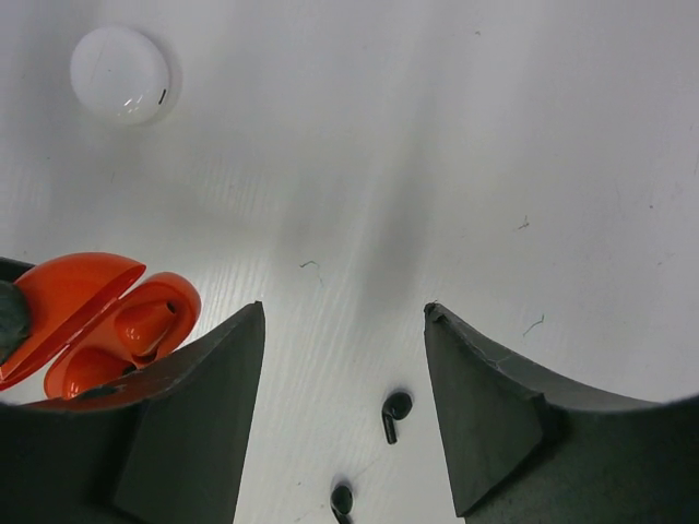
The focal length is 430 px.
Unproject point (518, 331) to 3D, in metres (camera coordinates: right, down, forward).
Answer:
(0.098, 0.040, 0.248)

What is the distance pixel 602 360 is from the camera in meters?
0.25

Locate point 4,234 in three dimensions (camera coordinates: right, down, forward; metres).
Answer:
(-0.201, -0.017, 0.246)

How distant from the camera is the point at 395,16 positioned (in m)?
0.23

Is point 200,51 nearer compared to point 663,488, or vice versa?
point 663,488

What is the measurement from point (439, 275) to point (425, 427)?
0.303ft

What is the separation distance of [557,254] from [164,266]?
0.742 feet

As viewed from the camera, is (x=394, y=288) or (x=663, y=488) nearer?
(x=663, y=488)

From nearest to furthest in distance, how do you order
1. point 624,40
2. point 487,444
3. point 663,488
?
point 663,488 < point 487,444 < point 624,40

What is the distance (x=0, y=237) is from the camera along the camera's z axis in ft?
0.81

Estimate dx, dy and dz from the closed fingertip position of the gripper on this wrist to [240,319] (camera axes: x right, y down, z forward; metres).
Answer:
(-0.030, -0.001, -0.025)

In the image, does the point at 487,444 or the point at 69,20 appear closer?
the point at 487,444

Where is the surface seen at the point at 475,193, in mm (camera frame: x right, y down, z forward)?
(71, -39, 239)

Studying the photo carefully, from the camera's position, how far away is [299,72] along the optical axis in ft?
0.76

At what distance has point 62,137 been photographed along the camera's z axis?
0.783 feet

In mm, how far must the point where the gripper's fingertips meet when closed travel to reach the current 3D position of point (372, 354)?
109

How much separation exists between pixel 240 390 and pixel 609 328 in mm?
224

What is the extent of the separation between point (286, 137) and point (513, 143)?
0.13 m

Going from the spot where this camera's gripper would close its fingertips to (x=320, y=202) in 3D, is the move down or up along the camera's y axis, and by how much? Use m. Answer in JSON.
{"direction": "up", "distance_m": 0.051}

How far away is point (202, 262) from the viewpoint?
246mm

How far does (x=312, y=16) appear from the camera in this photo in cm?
22.9

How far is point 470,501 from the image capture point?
9.6 cm

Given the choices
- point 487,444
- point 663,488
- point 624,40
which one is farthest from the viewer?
point 624,40

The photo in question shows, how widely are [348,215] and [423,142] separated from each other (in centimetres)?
5.8

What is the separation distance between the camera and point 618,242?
0.789ft

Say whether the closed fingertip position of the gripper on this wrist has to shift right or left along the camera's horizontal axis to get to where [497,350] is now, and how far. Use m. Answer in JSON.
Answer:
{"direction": "right", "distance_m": 0.037}

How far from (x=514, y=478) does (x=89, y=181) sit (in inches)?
10.19
